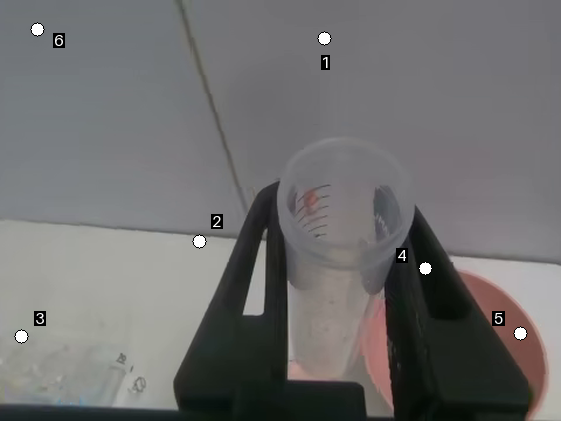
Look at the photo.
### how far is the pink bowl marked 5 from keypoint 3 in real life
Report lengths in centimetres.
53.4

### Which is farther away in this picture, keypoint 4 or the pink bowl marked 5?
pink bowl marked 5

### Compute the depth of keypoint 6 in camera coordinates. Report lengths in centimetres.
31.4

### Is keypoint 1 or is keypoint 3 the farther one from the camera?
keypoint 3

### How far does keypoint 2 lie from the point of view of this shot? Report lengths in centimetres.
51.0

